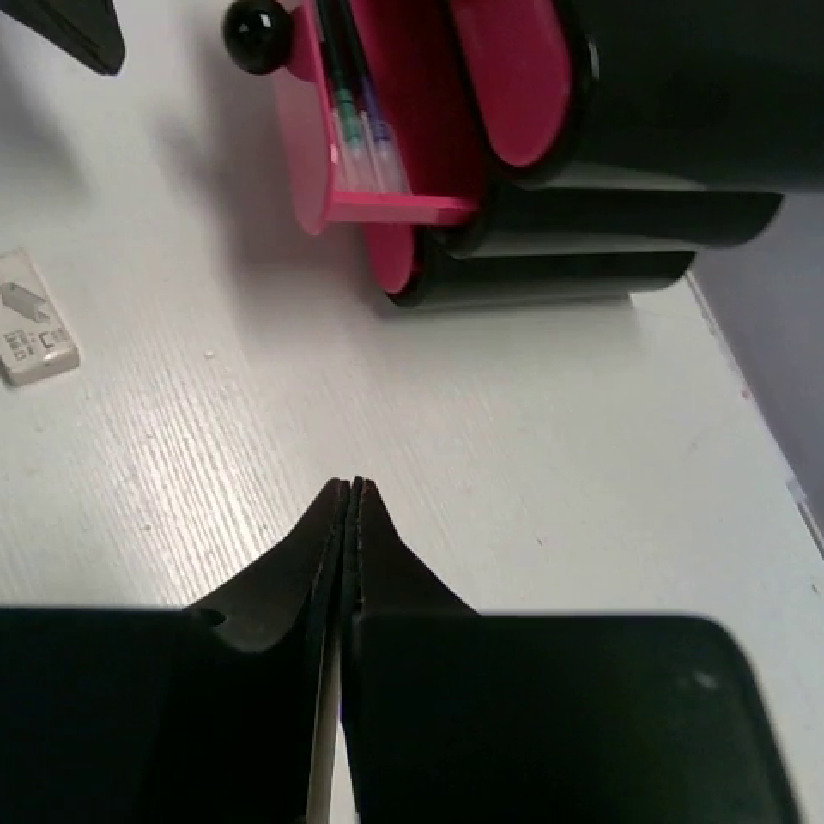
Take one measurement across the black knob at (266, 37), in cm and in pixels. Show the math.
Real size ≈ 2.8 cm
Edges: (224, 37), (292, 37)
Apparent size = 292 − 224 = 68 px
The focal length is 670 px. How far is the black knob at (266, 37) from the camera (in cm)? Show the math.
Depth = focal length × real size ÷ apparent size = 670 × 2.8 ÷ 68 = 27.6 cm
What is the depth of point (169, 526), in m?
0.307
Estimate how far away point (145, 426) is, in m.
0.315
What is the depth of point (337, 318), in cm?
36.9
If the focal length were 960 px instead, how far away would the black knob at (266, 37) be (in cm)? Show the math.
Depth = focal length × real size ÷ apparent size = 960 × 2.8 ÷ 68 = 39.5 cm
